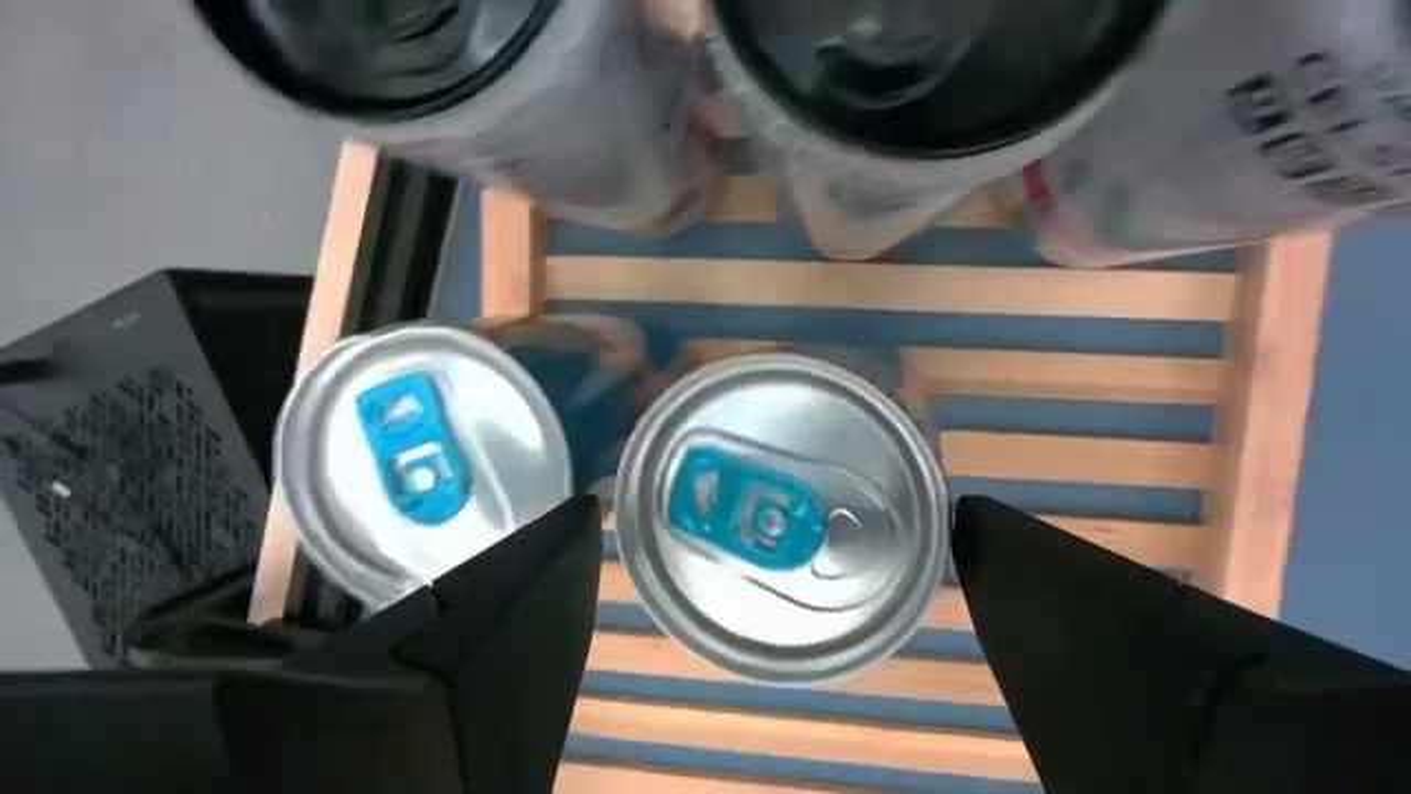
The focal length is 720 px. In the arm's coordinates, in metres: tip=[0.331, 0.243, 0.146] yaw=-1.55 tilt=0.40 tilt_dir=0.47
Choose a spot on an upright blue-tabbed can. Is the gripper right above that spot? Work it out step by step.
Upright blue-tabbed can: at (777, 519)
Going straight down, the gripper lands at: (781, 523)
Error right in the image: about 0.000 m
Error up in the image: about 0.001 m
Image right, in the arm's axes = (cos(yaw), sin(yaw)) = (cos(-1.55), sin(-1.55)) = (0.021, -1.000)
Image up, in the arm's axes = (-sin(yaw), cos(yaw)) = (1.000, 0.021)
Move = error right * image right + error up * image up = 0.000 * (0.021, -1.000) + 0.001 * (1.000, 0.021) = (0.001, 0.000) m
New position = tip + move = (0.331, 0.243) + (0.001, 0.000) = (0.332, 0.243) m
Length of the move = sqrt(0.001^2 + 0.000^2) = 0.001 m
Lined up (within 0.02 m)? 0.001 < 0.02, so yes
